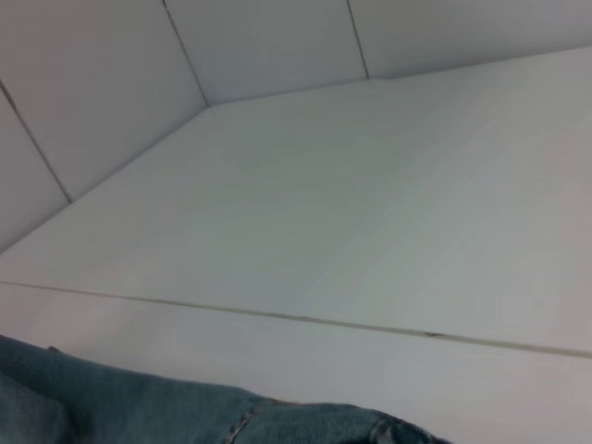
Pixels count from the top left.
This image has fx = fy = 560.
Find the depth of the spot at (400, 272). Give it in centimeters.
approx. 47.4 cm
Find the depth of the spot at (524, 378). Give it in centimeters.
approx. 34.1 cm
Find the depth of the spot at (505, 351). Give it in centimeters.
approx. 36.3 cm
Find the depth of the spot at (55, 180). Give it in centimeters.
approx. 90.7 cm
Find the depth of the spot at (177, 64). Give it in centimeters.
approx. 107.7 cm
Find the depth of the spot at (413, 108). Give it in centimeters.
approx. 79.7 cm
